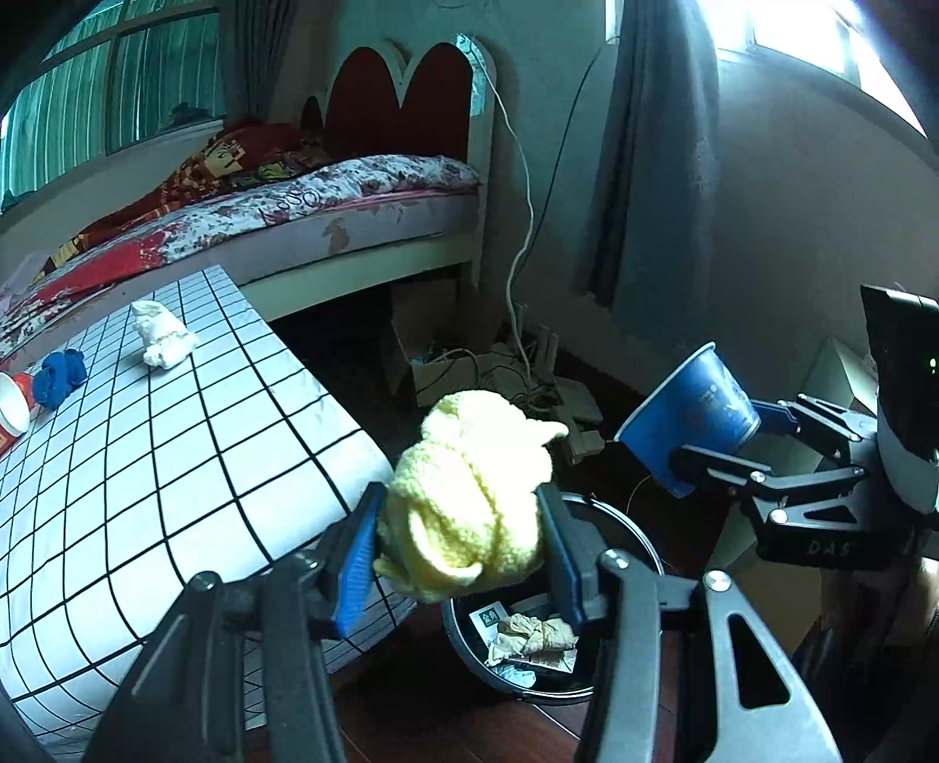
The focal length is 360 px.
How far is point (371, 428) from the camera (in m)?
0.80
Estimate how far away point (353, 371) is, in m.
0.96
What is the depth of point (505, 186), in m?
0.84
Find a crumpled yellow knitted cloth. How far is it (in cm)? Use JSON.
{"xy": [470, 499], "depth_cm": 9.4}
